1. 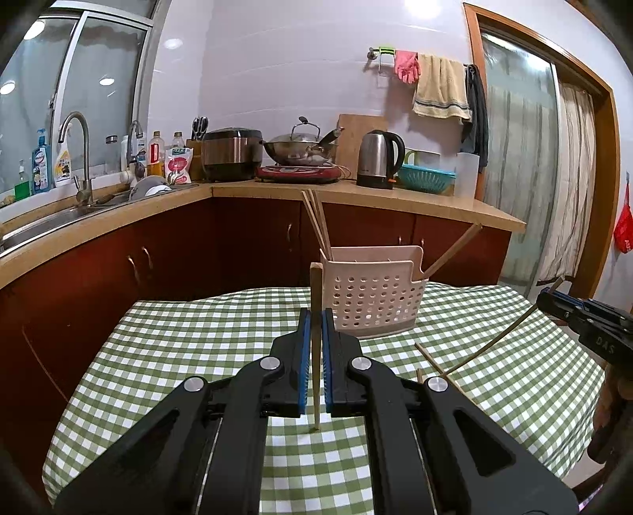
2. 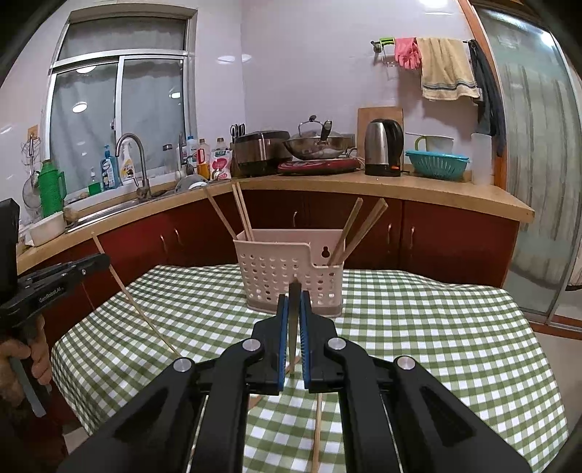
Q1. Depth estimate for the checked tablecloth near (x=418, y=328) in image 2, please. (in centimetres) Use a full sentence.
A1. From the lens, the checked tablecloth near (x=418, y=328) in image 2 is about 32.0 cm away.

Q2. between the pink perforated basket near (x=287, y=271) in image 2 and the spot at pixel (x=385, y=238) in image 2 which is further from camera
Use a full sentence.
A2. As for the pink perforated basket near (x=287, y=271) in image 2 and the spot at pixel (x=385, y=238) in image 2, the farther away is the spot at pixel (x=385, y=238) in image 2.

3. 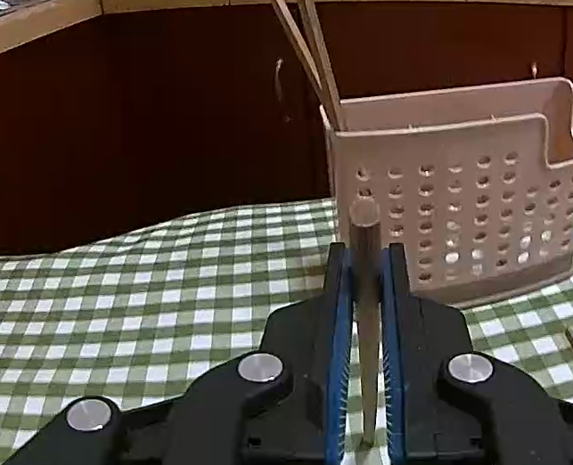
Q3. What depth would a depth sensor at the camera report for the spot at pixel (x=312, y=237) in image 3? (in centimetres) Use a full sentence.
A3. The spot at pixel (x=312, y=237) in image 3 lies at roughly 49.0 cm from the camera.

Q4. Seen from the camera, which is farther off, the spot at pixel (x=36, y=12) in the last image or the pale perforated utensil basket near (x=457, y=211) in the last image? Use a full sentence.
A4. Checking the spot at pixel (x=36, y=12) in the last image against the pale perforated utensil basket near (x=457, y=211) in the last image, the farther from the camera turns out to be the spot at pixel (x=36, y=12) in the last image.

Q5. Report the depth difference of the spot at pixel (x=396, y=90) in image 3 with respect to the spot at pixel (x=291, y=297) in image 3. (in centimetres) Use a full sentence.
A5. The camera's distance to the spot at pixel (x=396, y=90) in image 3 is greater than its distance to the spot at pixel (x=291, y=297) in image 3 by 30.7 cm.

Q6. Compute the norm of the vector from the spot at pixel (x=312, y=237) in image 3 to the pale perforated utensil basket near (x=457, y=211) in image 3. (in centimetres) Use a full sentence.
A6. distance from the spot at pixel (x=312, y=237) in image 3 to the pale perforated utensil basket near (x=457, y=211) in image 3 is roughly 17.4 cm

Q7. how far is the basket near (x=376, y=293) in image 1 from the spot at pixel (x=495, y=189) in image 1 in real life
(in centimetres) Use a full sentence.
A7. The Euclidean distance from the spot at pixel (x=495, y=189) in image 1 to the basket near (x=376, y=293) in image 1 measures 149.8 cm.

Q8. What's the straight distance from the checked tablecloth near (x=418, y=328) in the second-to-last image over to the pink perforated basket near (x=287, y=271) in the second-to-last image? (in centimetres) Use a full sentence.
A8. The Euclidean distance from the checked tablecloth near (x=418, y=328) in the second-to-last image to the pink perforated basket near (x=287, y=271) in the second-to-last image measures 24.7 cm.

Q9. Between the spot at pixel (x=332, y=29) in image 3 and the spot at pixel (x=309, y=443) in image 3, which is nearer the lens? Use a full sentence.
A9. Looking at the spot at pixel (x=309, y=443) in image 3 and the spot at pixel (x=332, y=29) in image 3, the camera sits closer to the spot at pixel (x=309, y=443) in image 3.

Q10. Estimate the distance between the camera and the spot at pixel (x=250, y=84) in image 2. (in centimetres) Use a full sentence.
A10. The distance between the lens and the spot at pixel (x=250, y=84) in image 2 is 139.3 cm.

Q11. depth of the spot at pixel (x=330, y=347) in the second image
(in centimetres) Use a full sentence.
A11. Seen from the camera, the spot at pixel (x=330, y=347) in the second image lies at a depth of 7.0 cm.

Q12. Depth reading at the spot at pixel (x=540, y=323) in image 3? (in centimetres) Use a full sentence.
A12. The z-distance from the camera to the spot at pixel (x=540, y=323) in image 3 is 35.3 cm.

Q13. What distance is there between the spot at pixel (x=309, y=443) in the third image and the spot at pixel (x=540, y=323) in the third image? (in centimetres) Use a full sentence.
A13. The spot at pixel (x=309, y=443) in the third image and the spot at pixel (x=540, y=323) in the third image sit about 33.4 cm from each other.

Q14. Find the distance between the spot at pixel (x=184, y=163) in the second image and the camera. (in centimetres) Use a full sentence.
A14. Along the camera's viewing axis, the spot at pixel (x=184, y=163) in the second image is 117.1 cm out.

